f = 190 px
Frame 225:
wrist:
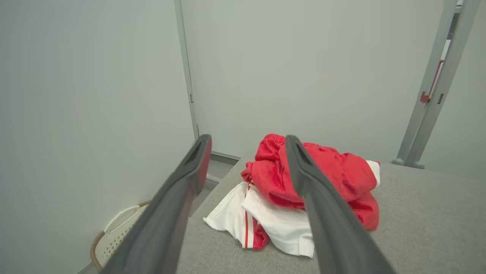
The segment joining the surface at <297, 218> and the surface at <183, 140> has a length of 59.1 cm.
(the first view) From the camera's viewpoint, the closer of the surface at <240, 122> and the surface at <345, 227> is the surface at <345, 227>.
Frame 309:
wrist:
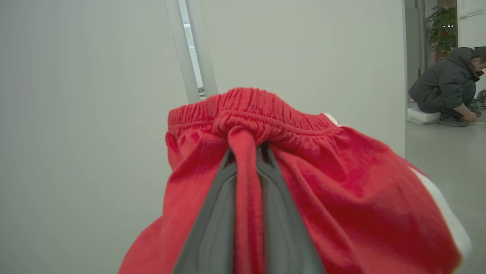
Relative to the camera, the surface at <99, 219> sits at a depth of 44.2 cm.
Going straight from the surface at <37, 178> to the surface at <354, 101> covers 98.6 cm.
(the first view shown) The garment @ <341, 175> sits 27.0 cm from the camera.
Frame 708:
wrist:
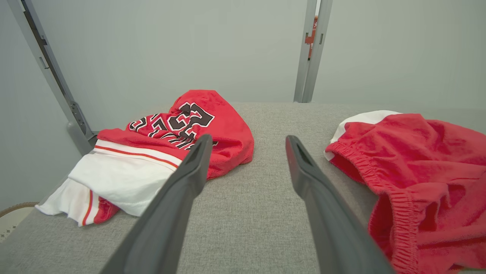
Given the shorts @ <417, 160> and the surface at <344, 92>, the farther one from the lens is the surface at <344, 92>.
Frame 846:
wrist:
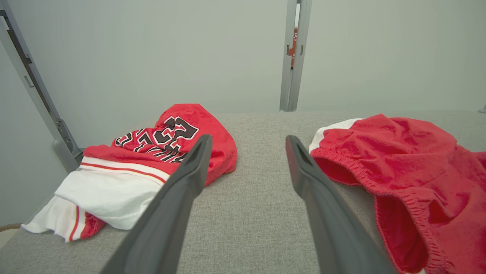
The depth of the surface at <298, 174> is 8.2 cm.
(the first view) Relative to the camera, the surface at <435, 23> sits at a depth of 51.3 cm.
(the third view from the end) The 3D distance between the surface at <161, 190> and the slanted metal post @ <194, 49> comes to 38.3 cm.
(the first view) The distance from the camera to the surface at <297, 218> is 27.6 cm.
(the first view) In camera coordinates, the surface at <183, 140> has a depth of 76.1 cm.
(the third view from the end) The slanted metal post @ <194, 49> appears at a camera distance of 48.6 cm.
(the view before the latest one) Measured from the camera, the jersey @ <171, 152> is 24.7 cm away.
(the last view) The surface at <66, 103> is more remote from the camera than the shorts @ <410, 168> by 52.0 cm.
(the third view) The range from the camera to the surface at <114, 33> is 64.8 cm.
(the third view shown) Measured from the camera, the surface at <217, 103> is 33.2 cm away.
